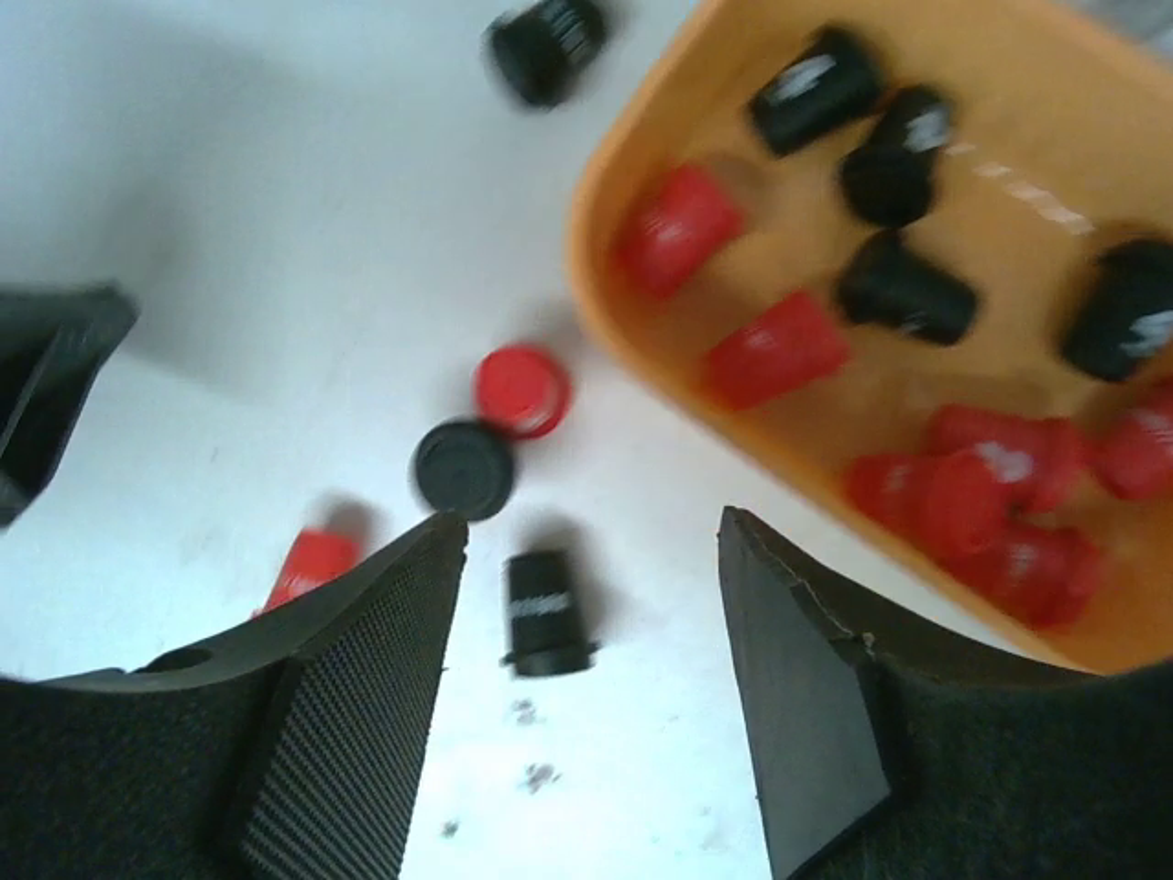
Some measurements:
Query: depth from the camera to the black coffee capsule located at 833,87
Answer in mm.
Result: About 248 millimeters
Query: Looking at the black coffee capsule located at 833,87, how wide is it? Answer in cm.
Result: About 2.7 centimeters
